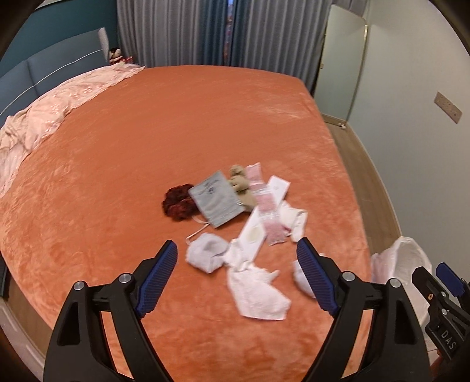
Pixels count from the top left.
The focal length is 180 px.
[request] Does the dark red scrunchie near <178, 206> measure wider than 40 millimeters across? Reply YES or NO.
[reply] YES
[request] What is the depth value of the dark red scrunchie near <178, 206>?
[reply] Estimated at 0.348 meters.
